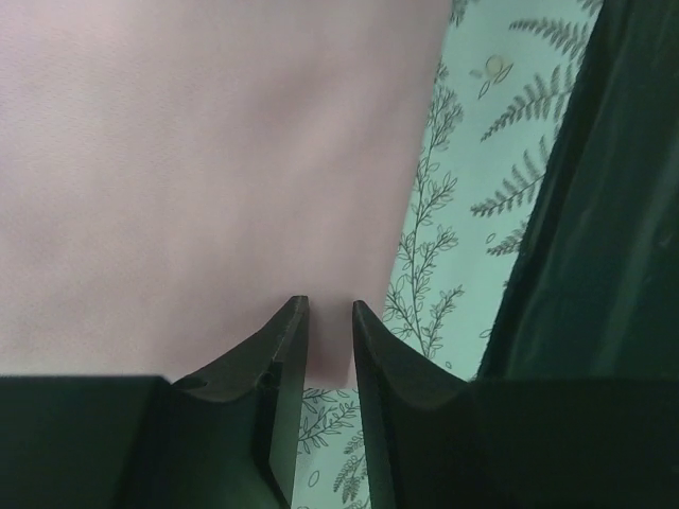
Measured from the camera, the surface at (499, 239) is 17.6 cm away.
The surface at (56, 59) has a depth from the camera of 12.1 cm.
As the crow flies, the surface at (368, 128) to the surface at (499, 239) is 7.4 cm.
